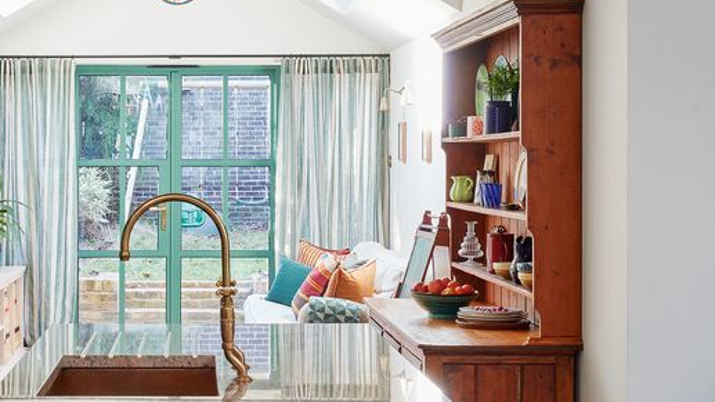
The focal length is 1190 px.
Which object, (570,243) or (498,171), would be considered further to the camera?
(498,171)

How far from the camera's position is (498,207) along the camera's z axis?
5068 mm

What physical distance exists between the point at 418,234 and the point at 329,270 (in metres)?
0.91

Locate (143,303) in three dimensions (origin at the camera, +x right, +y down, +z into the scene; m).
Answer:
(-1.67, 0.80, 9.15)

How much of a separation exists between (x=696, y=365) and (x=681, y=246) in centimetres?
40

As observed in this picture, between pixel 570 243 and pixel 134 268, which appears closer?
pixel 570 243

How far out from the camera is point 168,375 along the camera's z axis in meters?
2.92

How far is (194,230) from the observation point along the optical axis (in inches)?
363

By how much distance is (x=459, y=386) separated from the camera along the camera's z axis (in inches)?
171

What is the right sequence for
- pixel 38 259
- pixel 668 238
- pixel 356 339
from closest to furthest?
pixel 356 339, pixel 668 238, pixel 38 259

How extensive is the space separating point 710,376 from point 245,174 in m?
5.50

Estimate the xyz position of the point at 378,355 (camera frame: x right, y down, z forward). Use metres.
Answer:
(0.05, 0.40, 3.09)

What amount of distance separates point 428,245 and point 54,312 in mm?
3445

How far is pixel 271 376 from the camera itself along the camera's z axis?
2.68 metres

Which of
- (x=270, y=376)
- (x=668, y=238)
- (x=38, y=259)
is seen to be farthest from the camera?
(x=38, y=259)

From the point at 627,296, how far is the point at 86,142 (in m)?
5.81

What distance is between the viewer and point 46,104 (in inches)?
344

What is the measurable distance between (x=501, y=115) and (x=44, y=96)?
4843mm

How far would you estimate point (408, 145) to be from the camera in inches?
315

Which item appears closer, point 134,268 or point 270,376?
point 270,376

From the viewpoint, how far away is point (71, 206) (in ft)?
28.8

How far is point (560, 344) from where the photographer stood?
175 inches

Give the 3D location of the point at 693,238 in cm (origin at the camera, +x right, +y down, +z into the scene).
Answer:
(107, 12, 407)
